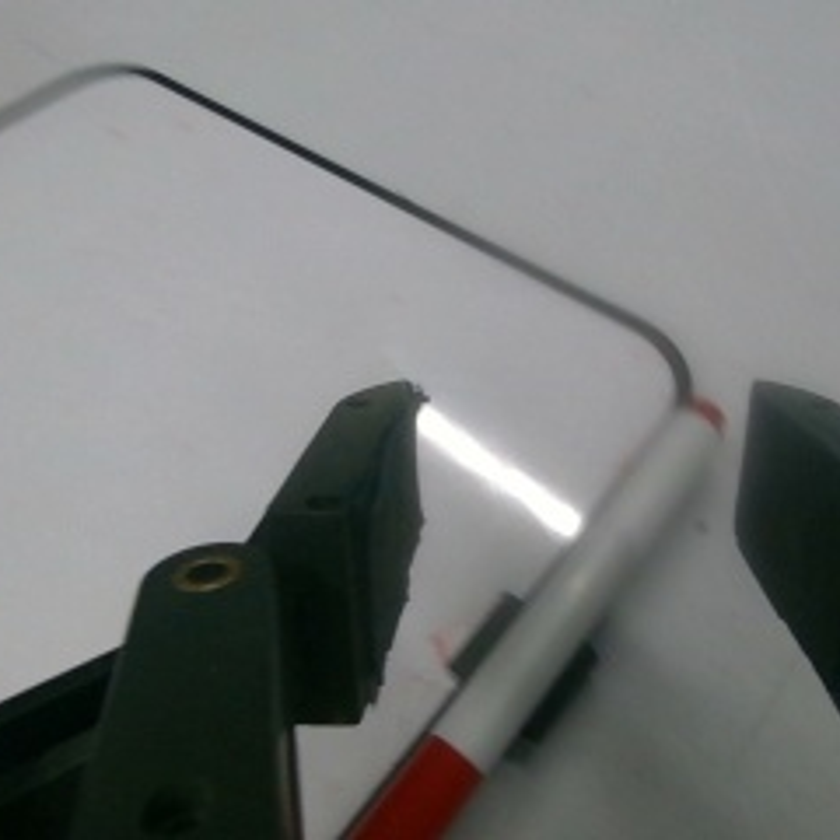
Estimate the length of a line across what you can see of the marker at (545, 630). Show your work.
Actual size ≈ 1.0 cm
Endpoints: (523, 614), (573, 652)
Size in pixels = √((573 - 523)² + (652 - 614)²) = 63 px
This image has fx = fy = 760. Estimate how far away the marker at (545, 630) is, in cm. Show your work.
Depth = focal length · actual size / size in pixels = 760 · 1.0 / 63 = 12.1 cm
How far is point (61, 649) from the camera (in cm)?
12.5
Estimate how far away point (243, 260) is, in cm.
17.6
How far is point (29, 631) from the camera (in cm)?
12.7
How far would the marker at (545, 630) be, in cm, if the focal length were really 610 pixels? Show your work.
Depth = focal length · actual size / size in pixels = 610 · 1.0 / 63 = 9.7 cm
